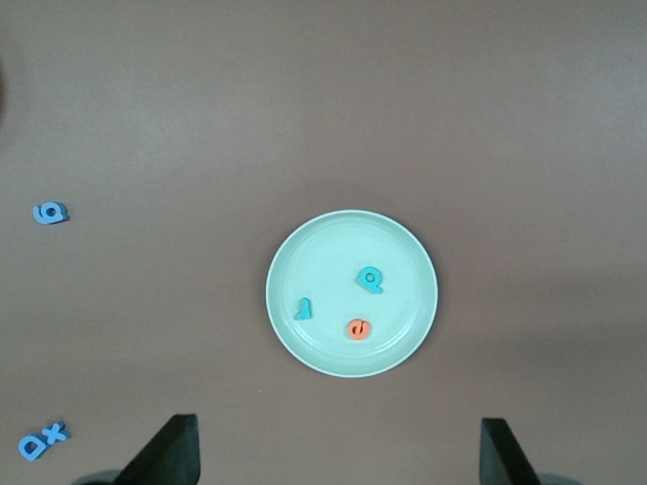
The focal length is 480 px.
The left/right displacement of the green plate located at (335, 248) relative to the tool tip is 32 mm left.
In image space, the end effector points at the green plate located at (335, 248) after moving up.
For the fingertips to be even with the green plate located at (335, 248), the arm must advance 405 mm.
